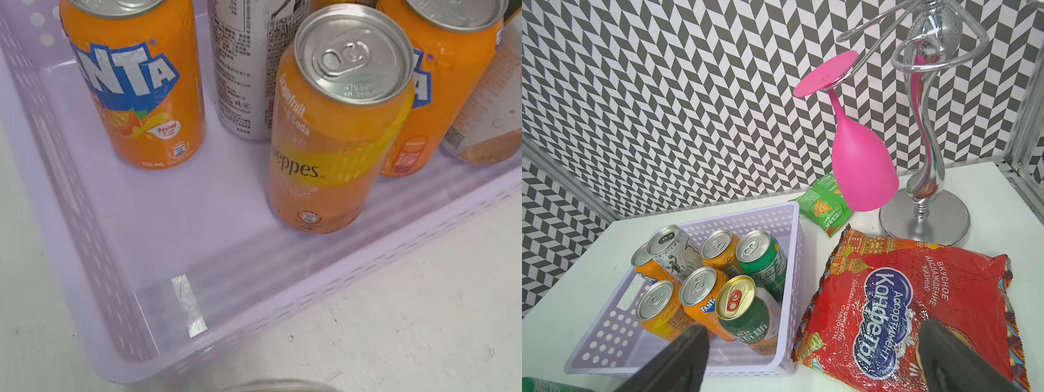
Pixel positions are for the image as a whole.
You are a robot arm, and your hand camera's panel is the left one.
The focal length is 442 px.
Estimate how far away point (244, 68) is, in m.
0.26
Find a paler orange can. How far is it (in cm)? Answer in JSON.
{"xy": [338, 117], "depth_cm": 19.7}
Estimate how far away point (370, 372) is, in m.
0.26
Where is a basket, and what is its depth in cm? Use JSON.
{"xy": [76, 226], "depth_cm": 21.6}
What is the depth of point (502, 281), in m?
0.29
